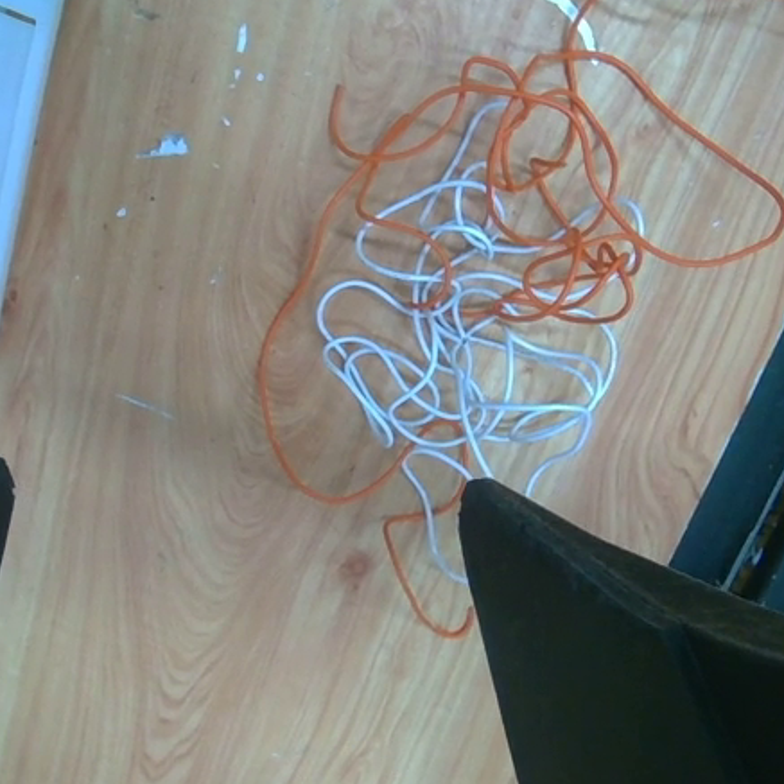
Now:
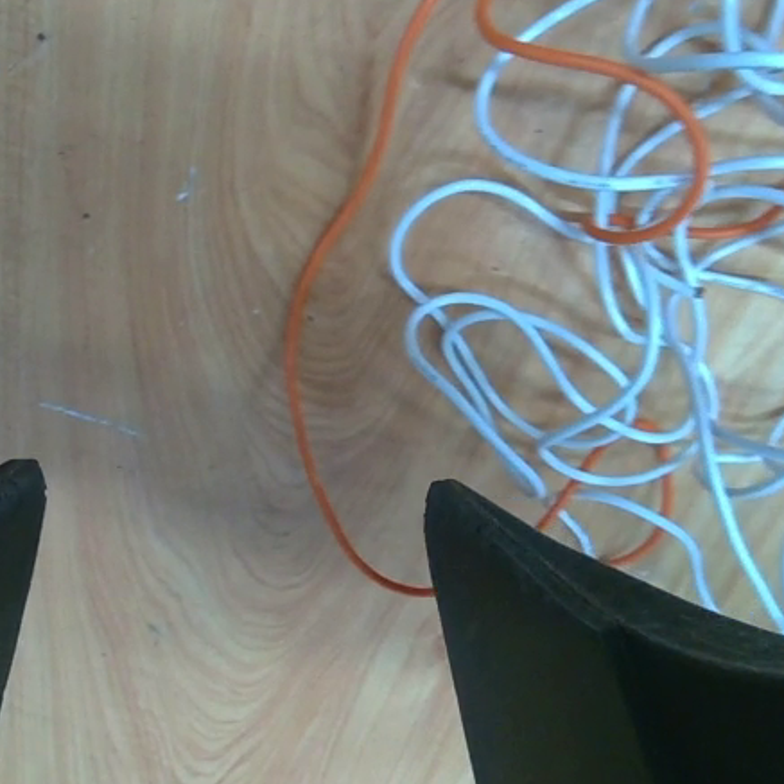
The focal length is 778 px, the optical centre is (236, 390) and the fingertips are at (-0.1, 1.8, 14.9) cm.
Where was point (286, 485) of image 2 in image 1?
[254, 454]
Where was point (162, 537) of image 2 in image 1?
[176, 487]
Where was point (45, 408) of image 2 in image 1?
[119, 398]
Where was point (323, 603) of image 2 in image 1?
[271, 538]
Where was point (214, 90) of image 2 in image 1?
[234, 230]
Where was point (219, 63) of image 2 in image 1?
[238, 218]
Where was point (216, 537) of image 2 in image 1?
[209, 488]
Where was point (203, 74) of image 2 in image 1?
[229, 223]
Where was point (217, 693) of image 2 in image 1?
[198, 610]
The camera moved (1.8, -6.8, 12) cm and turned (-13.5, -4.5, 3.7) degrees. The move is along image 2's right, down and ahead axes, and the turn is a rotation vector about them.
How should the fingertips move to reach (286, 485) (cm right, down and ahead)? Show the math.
Same point in image 1: (254, 454)
Lens distortion: small
Without the rotation = (254, 454) rotated by (13.5, 4.5, -3.7) degrees = (314, 266)
Disparity in y = 266 - 485 = -219 px
Pixels from centre = 266 - 390 = -124 px
Depth = (focal length * move down - pixels from centre * move ahead) / disparity = (778 * (-6.8) - (-124) * 12) / (-219) = (-5290.4 - (-1488)) / (-219) = -3802.4 / (-219) = 17.4 cm
Right of the camera = (x - centre x) * depth / focal length = (286 - 236) * 17.4 / 778 = 1.1 cm
Down from the camera = (y - centre y) * depth / focal length = (485 - 390) * 17.4 / 778 = 2.1 cm
From the fingertips = (right, down, depth) - fingertips = (1.1, 2.1, 17.4) - (-0.1, 1.8, 14.9) = (1.2, 0.3, 2.5) cm
Between the fingers? no
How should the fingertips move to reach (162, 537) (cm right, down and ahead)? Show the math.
Same point in image 1: (176, 487)
Lens distortion: small
Without the rotation = (176, 487) rotated by (13.5, 4.5, -3.7) degrees = (238, 305)
Disparity in y = 305 - 537 = -232 px
Pixels from centre = 305 - 390 = -85 px
Depth = (focal length * move down - pixels from centre * move ahead) / disparity = (778 * (-6.8) - (-85) * 12) / (-232) = (-5290.4 - (-1020)) / (-232) = -4270.4 / (-232) = 18.4 cm
Right of the camera = (x - centre x) * depth / focal length = (162 - 236) * 18.4 / 778 = -1.8 cm
Down from the camera = (y - centre y) * depth / focal length = (537 - 390) * 18.4 / 778 = 3.5 cm
From the fingertips = (right, down, depth) - fingertips = (-1.8, 3.5, 18.4) - (-0.1, 1.8, 14.9) = (-1.7, 1.7, 3.5) cm
Between the fingers? no
